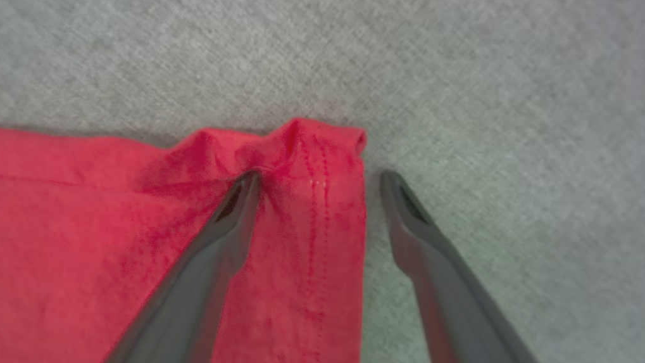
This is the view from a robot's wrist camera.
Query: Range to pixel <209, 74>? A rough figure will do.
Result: The camera is 8 cm from pixel <209, 74>.
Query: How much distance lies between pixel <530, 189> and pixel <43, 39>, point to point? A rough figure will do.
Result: Around 15 cm, point to point.
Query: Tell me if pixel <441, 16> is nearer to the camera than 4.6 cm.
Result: No
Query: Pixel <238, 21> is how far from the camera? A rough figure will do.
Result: The camera is 8 cm from pixel <238, 21>.
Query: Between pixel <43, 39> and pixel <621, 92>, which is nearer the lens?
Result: Pixel <43, 39>, I think.
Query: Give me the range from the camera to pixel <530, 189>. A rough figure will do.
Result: The camera is 10 cm from pixel <530, 189>.
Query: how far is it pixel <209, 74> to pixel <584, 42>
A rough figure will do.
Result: 11 cm or so.
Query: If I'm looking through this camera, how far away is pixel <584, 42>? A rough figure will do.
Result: Depth: 9 cm.
